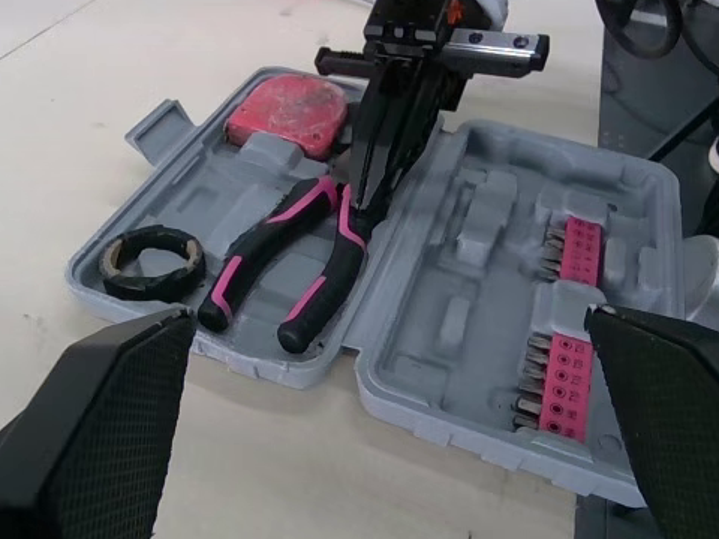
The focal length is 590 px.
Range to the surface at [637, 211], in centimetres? 30 cm, roughly.
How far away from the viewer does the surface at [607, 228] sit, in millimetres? Estimated at 282 mm.
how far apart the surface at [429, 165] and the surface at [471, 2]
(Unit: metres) The distance is about 0.08 m.
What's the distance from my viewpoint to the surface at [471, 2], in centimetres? Estimated at 26 cm.
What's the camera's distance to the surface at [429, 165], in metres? It's roughly 0.30 m from the lens.
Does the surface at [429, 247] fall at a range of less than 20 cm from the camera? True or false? false
